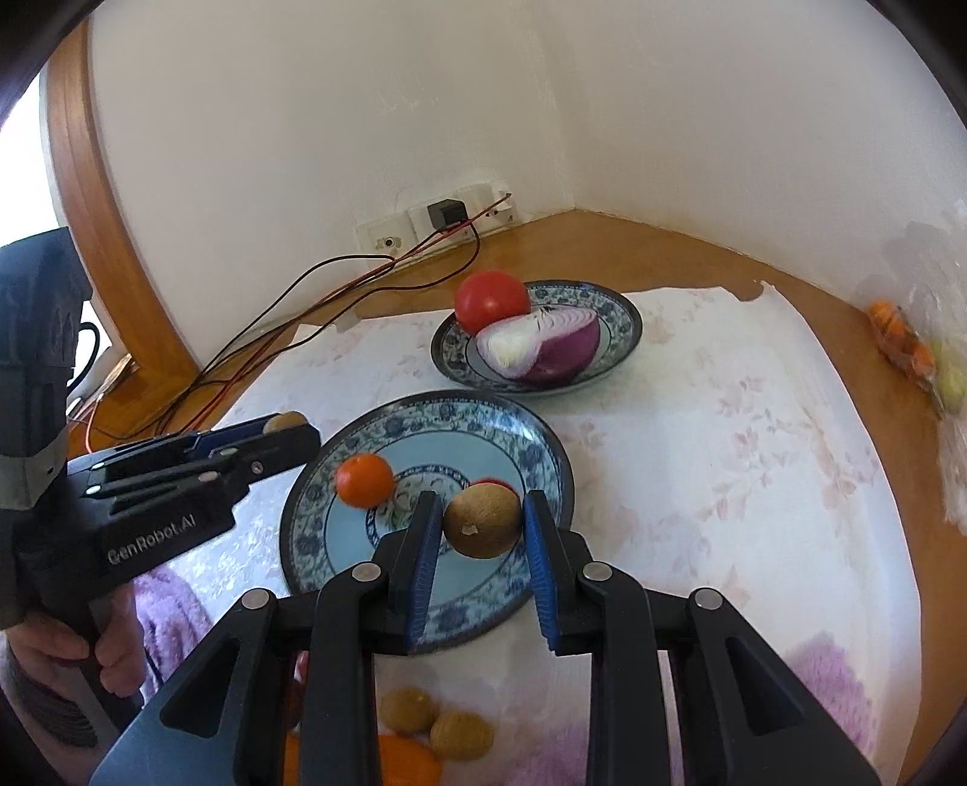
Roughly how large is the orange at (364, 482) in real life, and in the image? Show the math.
Actual span ≈ 3.3 cm
Edge pixels: (348, 457), (380, 505)
Apparent span = √((380 - 348)² + (505 - 457)²) = 58 px
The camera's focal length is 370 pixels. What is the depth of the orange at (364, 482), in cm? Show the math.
Distance from the camera = focal length × actual span / apparent span = 370 × 3.3 / 58 = 21.1 cm
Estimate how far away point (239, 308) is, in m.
0.474
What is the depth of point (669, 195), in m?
0.446
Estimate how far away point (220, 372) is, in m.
0.463
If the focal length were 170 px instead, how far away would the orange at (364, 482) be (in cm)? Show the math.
Distance from the camera = focal length × actual span / apparent span = 170 × 3.3 / 58 = 9.7 cm
